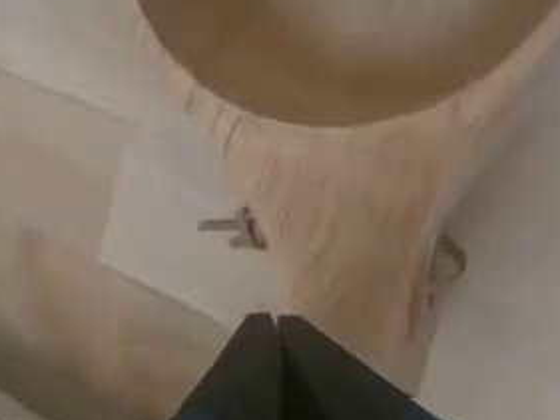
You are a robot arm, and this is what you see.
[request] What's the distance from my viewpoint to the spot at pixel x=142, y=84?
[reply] About 19.4 centimeters
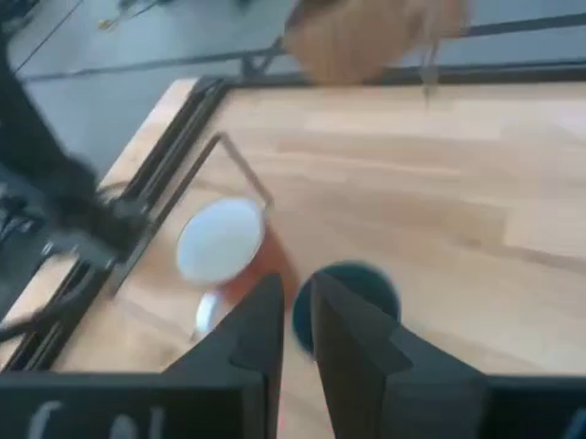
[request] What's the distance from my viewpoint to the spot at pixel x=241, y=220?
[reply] About 37.6 centimeters
